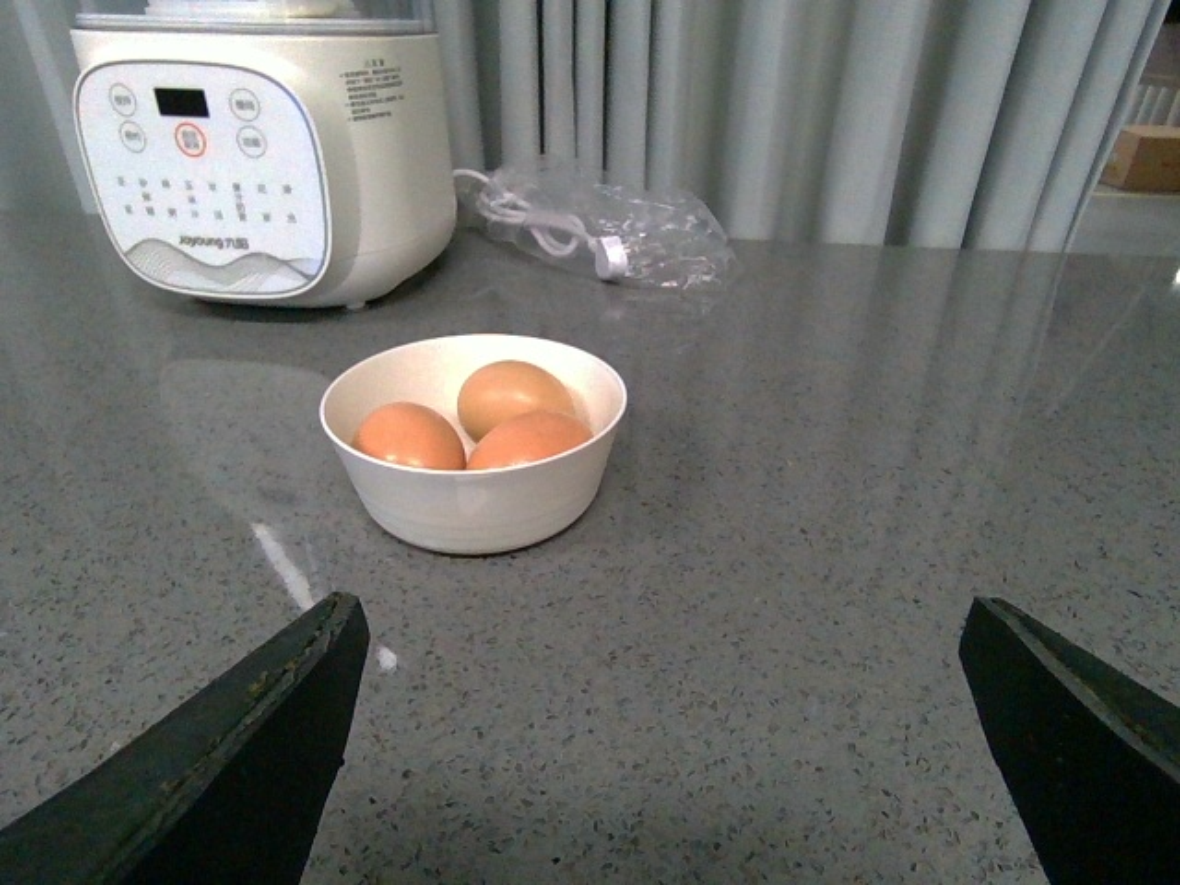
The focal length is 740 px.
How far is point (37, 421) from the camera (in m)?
0.365
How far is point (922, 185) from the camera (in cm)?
67.6
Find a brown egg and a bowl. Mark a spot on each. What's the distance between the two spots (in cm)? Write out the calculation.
Brown egg: at (408, 434), depth ~ 27.2 cm
Bowl: at (448, 511), depth ~ 25.5 cm
Gap in the image plane ~ 3.3 cm
Depth gap = 27.2 - 25.5 = 1.7 cm
Total distance = sqrt(gap in the image plane**2 + depth gap**2) = sqrt(3.3**2 + 1.7**2) = 3.7 cm
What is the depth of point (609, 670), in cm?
23.2
